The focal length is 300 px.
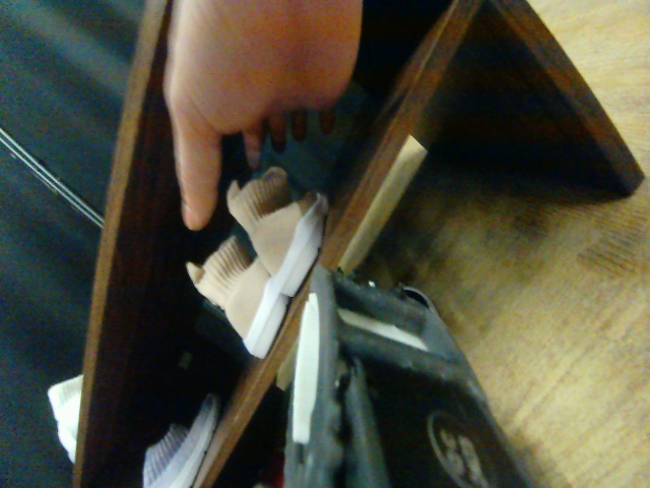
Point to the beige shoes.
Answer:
(264, 258)

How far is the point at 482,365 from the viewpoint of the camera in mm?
169

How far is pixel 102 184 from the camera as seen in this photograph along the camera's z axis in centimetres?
50.6
